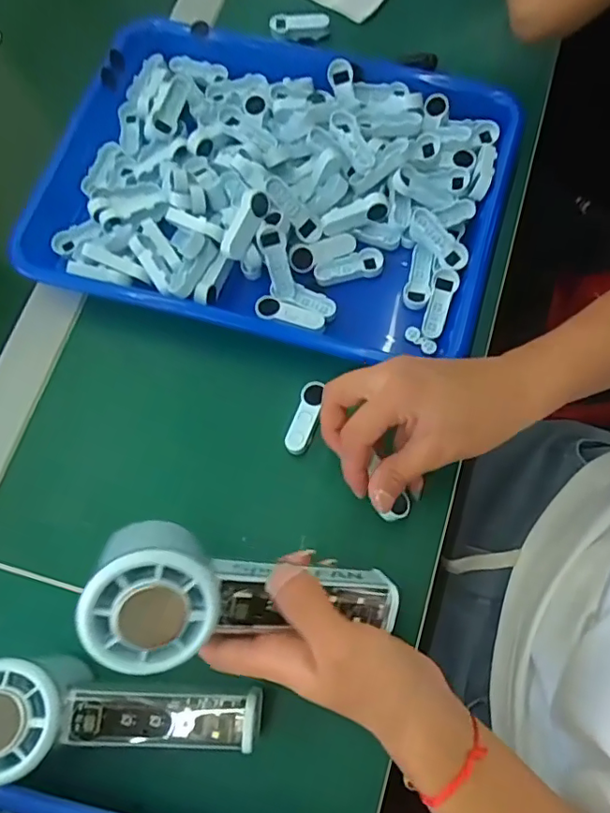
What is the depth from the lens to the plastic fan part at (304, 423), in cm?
36.1
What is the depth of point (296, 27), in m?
0.45
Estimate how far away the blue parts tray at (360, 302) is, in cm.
39.7
